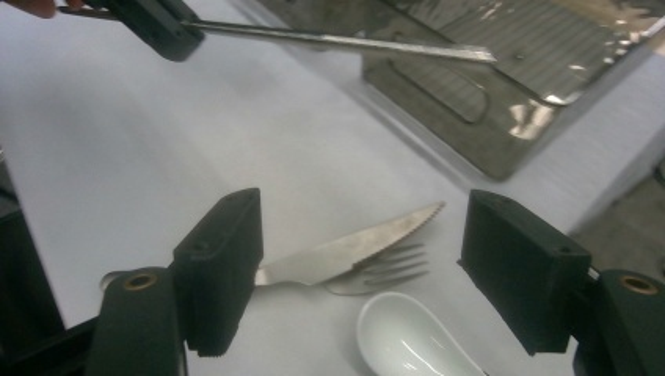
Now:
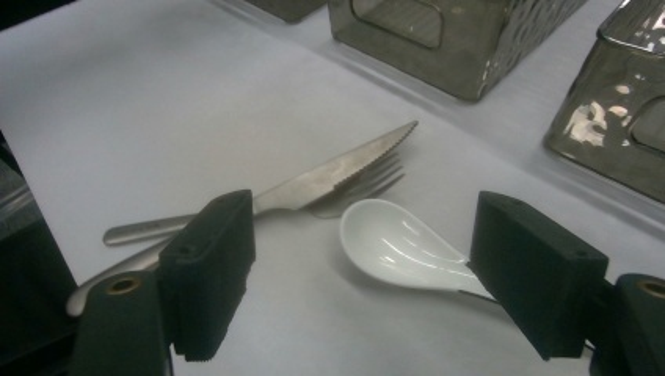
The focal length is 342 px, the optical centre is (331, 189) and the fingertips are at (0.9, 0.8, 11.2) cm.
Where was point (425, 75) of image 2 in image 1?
[455, 142]
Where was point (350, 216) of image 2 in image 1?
[370, 312]
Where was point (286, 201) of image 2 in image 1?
[300, 274]
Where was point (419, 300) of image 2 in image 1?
out of view
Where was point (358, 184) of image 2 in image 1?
[378, 263]
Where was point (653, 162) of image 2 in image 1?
out of view
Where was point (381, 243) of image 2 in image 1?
[401, 345]
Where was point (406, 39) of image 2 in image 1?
[443, 105]
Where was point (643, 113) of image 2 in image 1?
out of view
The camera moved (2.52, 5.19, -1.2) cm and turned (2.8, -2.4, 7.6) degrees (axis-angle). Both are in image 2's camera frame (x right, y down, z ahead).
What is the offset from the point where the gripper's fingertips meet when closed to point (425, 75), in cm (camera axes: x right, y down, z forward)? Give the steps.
In image 1: (455, 142)
Lens distortion: small
Without the rotation = (455, 142) rotated by (-2.8, 2.4, -7.6) degrees = (464, 141)
Parallax in y = 141 - 75 = 66 px
Pixels from centre = 141 - 189 = -48 px
Depth = (focal length · move down - pixels from centre · move ahead) / parallax = (342 · 5.19 - (-48) · (-1.2)) / 66 = (1774.98 - 57.6) / 66 = 1717.38 / 66 = 26.0 cm
Right of the camera = (x - centre x) · depth / focal length = (425 - 331) · 26.0 / 342 = 7.1 cm
Down from the camera = (y - centre y) · depth / focal length = (75 - 189) · 26.0 / 342 = -8.7 cm
Offset = (right, down, depth) - fingertips = (7.1, -8.7, 26.0) - (0.9, 0.8, 11.2) = (6.2, -9.5, 14.8) cm
Between the fingers? no
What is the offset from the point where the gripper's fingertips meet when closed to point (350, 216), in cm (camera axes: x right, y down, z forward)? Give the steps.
In image 1: (370, 312)
Lens distortion: small
Without the rotation = (370, 312) rotated by (-2.8, 2.4, -7.6) degrees = (403, 325)
Parallax in y = 325 - 216 = 109 px
Pixels from centre = 325 - 189 = 136 px
Depth = (focal length · move down - pixels from centre · move ahead) / parallax = (342 · 5.19 - 136 · (-1.2)) / 109 = (1774.98 - (-163.2)) / 109 = 1938.18 / 109 = 17.8 cm
Right of the camera = (x - centre x) · depth / focal length = (350 - 331) · 17.8 / 342 = 1.0 cm
Down from the camera = (y - centre y) · depth / focal length = (216 - 189) · 17.8 / 342 = 1.4 cm
Offset = (right, down, depth) - fingertips = (1.0, 1.4, 17.8) - (0.9, 0.8, 11.2) = (0.1, 0.6, 6.6) cm
Between the fingers? no
